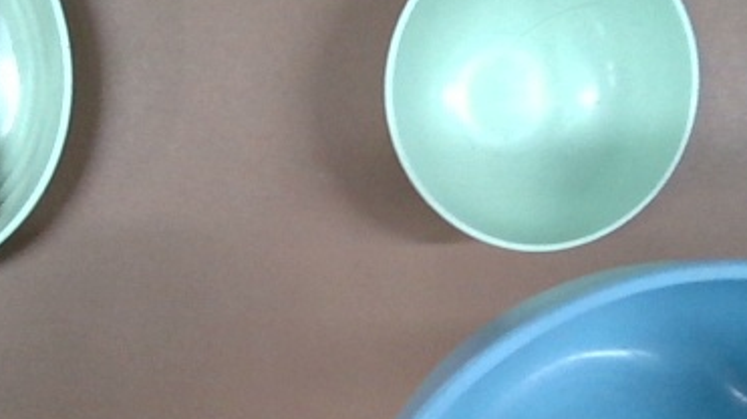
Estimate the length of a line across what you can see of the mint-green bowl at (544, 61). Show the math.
True size ≈ 13.5 cm
Edge pixels: (385, 83), (697, 83)
Size in pixels = 697 - 385 = 312 px
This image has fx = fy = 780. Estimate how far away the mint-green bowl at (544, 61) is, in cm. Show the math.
Distance from the camera = focal length × true size / size in pixels = 780 × 13.5 / 312 = 33.8 cm
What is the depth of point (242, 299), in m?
0.39
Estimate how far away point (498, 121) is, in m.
0.37
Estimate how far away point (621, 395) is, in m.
0.18
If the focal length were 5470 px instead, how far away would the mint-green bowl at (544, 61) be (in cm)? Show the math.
Distance from the camera = focal length × true size / size in pixels = 5470 × 13.5 / 312 = 236.7 cm
